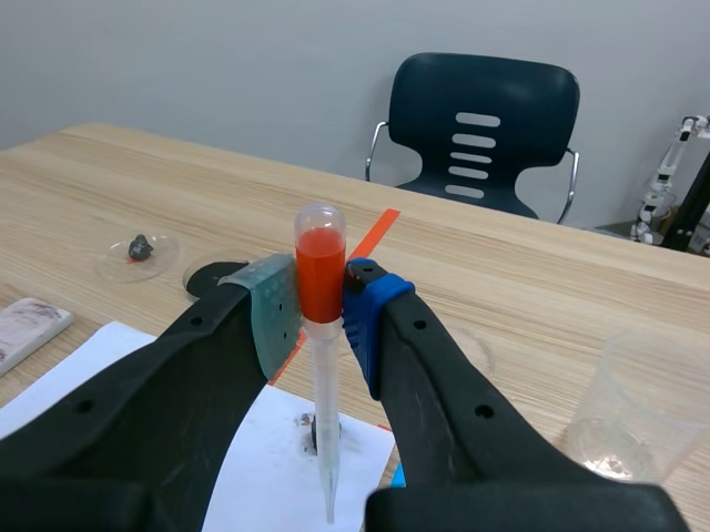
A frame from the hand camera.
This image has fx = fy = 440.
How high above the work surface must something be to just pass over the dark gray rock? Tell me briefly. Its top is 1.6 centimeters up.
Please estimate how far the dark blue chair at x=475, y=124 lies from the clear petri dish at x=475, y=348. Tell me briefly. About 83.8 centimeters.
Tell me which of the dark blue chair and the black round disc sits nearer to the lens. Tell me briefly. The black round disc is nearer.
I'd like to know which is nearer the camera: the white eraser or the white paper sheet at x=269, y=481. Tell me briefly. It's the white paper sheet.
